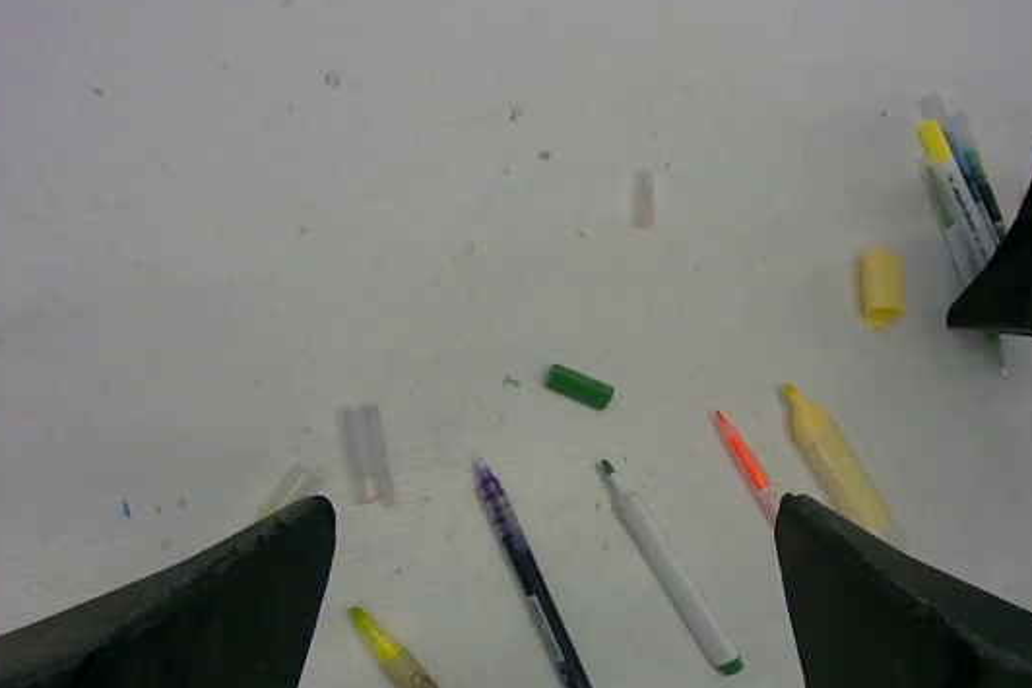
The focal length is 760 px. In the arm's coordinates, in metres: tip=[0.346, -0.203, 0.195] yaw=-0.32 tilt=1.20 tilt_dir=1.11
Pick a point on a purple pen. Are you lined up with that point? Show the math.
Purple pen: pixel (542, 607)
Spot straight below the gripper: (437, 582)
Error right in the picture ≈ 0.043 m
Error up in the picture ≈ -0.010 m
Picture right, in the arm's axes = (cos(yaw), sin(yaw)) = (cos(-0.32), sin(-0.32)) = (0.949, -0.315)
Picture up, in the arm's axes = (-sin(yaw), cos(yaw)) = (0.315, 0.949)
Move = error right × picture right + error up × picture up = 0.043 × (0.949, -0.315) + (-0.010) × (0.315, 0.949) = (0.038, -0.023) m
Target = tip + move = (0.346, -0.203) + (0.038, -0.023) = (0.384, -0.226) m
Length of the move = √(0.038² + (-0.023)²) = 0.044 m
Lined up (within 0.02 m)? 0.044 ≥ 0.02, so no
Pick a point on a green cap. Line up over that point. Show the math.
Green cap: pixel (588, 390)
Spot straight below the gripper: (437, 582)
Error right in the picture ≈ 0.063 m
Error up in the picture ≈ 0.088 m
Picture right, in the arm's axes = (cos(yaw), sin(yaw)) = (cos(-0.32), sin(-0.32)) = (0.949, -0.315)
Picture up, in the arm's axes = (-sin(yaw), cos(yaw)) = (0.315, 0.949)
Move = error right × picture right + error up × picture up = 0.063 × (0.949, -0.315) + 0.088 × (0.315, 0.949) = (0.088, 0.064) m
Target = tip + move = (0.346, -0.203) + (0.088, 0.064) = (0.434, -0.139) m
Length of the move = √(0.088² + 0.064²) = 0.109 m
Lined up before moving (within 0.02 m)? 0.109 ≥ 0.02, so no
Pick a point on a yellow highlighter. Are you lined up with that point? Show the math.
Yellow highlighter: pixel (408, 675)
Spot straight below the gripper: (437, 582)
Error right in the picture ≈ -0.009 m
Error up in the picture ≈ -0.036 m
Picture right, in the arm's axes = (cos(yaw), sin(yaw)) = (cos(-0.32), sin(-0.32)) = (0.949, -0.315)
Picture up, in the arm's axes = (-sin(yaw), cos(yaw)) = (0.315, 0.949)
Move = error right × picture right + error up × picture up = -0.009 × (0.949, -0.315) + (-0.036) × (0.315, 0.949) = (-0.020, -0.031) m
Target = tip + move = (0.346, -0.203) + (-0.020, -0.031) = (0.326, -0.234) m
Length of the move = √((-0.020)² + (-0.031)²) = 0.037 m
Lined up (within 0.02 m)? 0.037 ≥ 0.02, so no
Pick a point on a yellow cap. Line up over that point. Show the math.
Yellow cap: pixel (881, 264)
Spot straight below the gripper: (437, 582)
Error right in the picture ≈ 0.239 m
Error up in the picture ≈ 0.182 m
Picture right, in the arm's axes = (cos(yaw), sin(yaw)) = (cos(-0.32), sin(-0.32)) = (0.949, -0.315)
Picture up, in the arm's axes = (-sin(yaw), cos(yaw)) = (0.315, 0.949)
Move = error right × picture right + error up × picture up = 0.239 × (0.949, -0.315) + 0.182 × (0.315, 0.949) = (0.284, 0.097) m
Target = tip + move = (0.346, -0.203) + (0.284, 0.097) = (0.630, -0.106) m
Length of the move = √(0.284² + 0.097²) = 0.300 m
Lined up before moving (within 0.02 m)? 0.300 ≥ 0.02, so no
